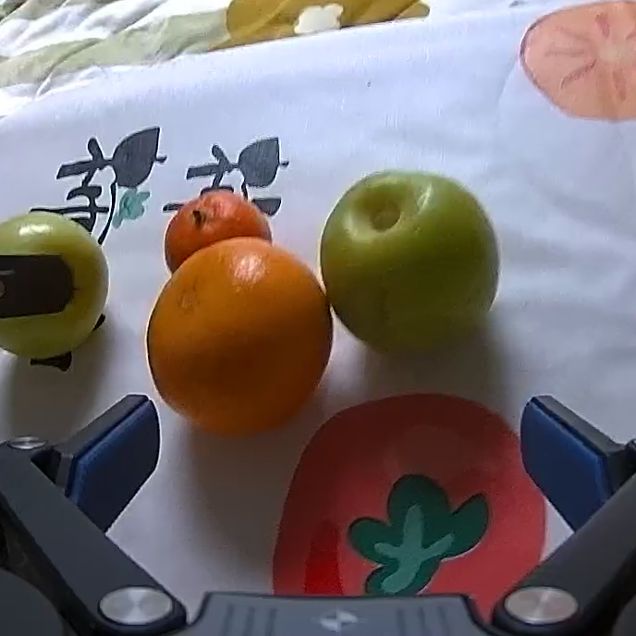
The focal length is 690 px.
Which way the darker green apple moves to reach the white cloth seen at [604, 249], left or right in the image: right.
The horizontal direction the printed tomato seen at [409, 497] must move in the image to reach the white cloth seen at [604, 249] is right.
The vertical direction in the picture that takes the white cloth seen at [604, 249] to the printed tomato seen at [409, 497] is down.
